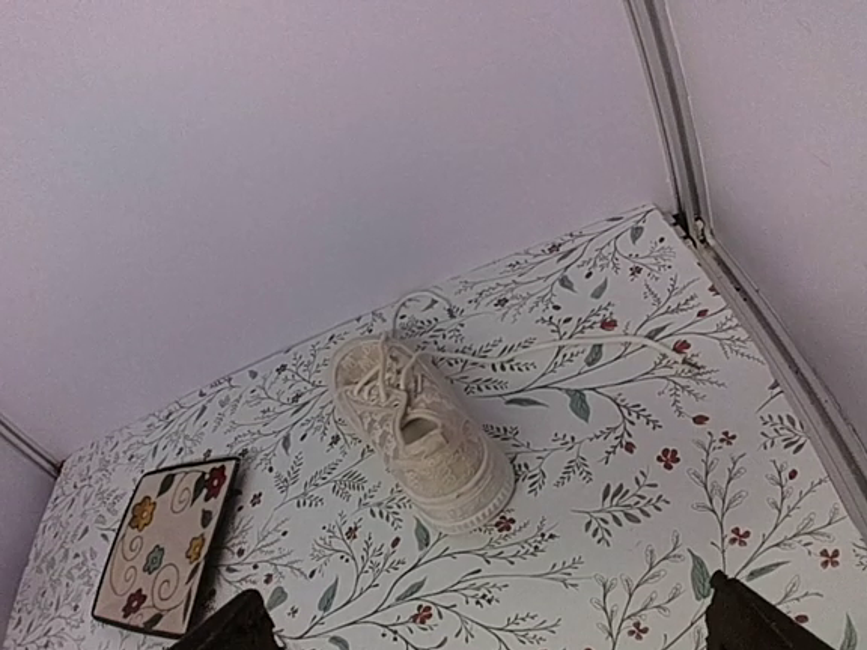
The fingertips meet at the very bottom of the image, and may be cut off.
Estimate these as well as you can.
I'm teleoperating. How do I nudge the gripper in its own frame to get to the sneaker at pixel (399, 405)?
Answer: Left 6.7 cm; down 11.7 cm; forward 28.6 cm
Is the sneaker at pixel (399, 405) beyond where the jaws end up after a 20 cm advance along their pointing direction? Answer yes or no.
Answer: Yes
